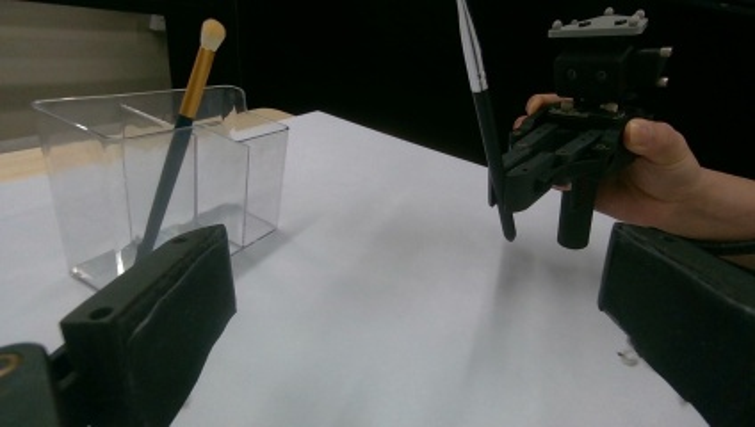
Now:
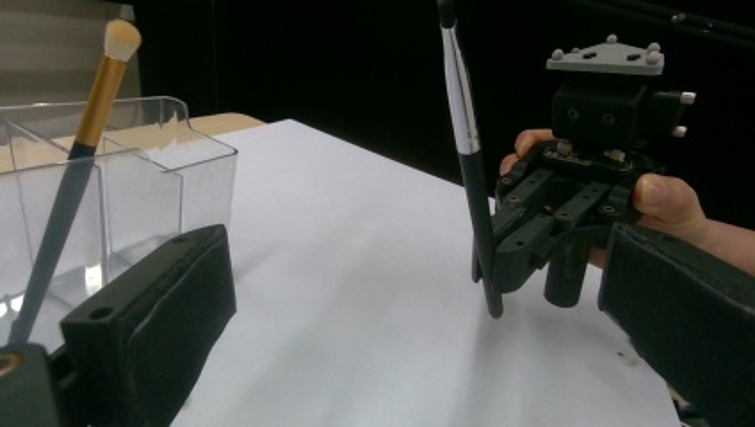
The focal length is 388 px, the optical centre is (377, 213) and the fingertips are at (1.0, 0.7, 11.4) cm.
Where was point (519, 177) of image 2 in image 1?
[527, 129]
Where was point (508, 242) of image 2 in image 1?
[515, 170]
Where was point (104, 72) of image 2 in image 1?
[200, 60]
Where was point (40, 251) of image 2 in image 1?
[153, 205]
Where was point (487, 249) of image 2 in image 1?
[499, 177]
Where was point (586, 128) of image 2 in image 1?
[583, 85]
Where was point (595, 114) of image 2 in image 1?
[590, 72]
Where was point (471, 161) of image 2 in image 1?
[481, 103]
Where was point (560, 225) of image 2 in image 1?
[559, 159]
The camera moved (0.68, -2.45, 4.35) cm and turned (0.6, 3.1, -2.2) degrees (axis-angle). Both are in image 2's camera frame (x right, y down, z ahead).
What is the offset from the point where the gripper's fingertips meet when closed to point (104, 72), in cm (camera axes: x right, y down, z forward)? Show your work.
Match in image 1: (200, 60)
Lens distortion: small
Without the rotation = (200, 60) rotated by (-0.6, -3.1, 2.2) degrees = (181, 53)
Disparity in x = 181 - 104 = 77 px
Pixels from centre = 181 - 377 = -196 px
Depth = (focal length * move right - pixels from centre * move ahead) / disparity = (388 * 0.68 - (-196) * 4.35) / 77 = (263.84 - (-852.6)) / 77 = 1116.44 / 77 = 14.5 cm
Right of the camera ≈ -10.4 cm
Down from the camera ≈ -5.4 cm
From the fingertips = (right, down, depth) - fingertips = (-10.4, -5.4, 14.5) - (1.0, 0.7, 11.4) = (-11.4, -6.1, 3.1) cm
Is that point where the fingertips would close? no
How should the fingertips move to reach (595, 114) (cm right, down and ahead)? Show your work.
Match in image 1: (590, 72)
Lens distortion: small
Without the rotation = (590, 72) rotated by (-0.6, -3.1, 2.2) degrees = (568, 88)
Disparity in x = 568 - 595 = -27 px
Pixels from centre = 568 - 377 = 191 px
Depth = (focal length * move right - pixels from centre * move ahead) / disparity = (388 * 0.68 - 191 * 4.35) / (-27) = (263.84 - 830.85) / (-27) = -567.01 / (-27) = 21.0 cm
Right of the camera = (x - centre x) * depth / focal length = (595 - 377) * 21.0 / 388 = 11.8 cm
Down from the camera = (y - centre y) * depth / focal length = (114 - 213) * 21.0 / 388 = -5.4 cm
From the fingertips = (right, down, depth) - fingertips = (11.8, -5.4, 21.0) - (1.0, 0.7, 11.4) = (10.8, -6.1, 9.6) cm
Is that point where the fingertips would close? no
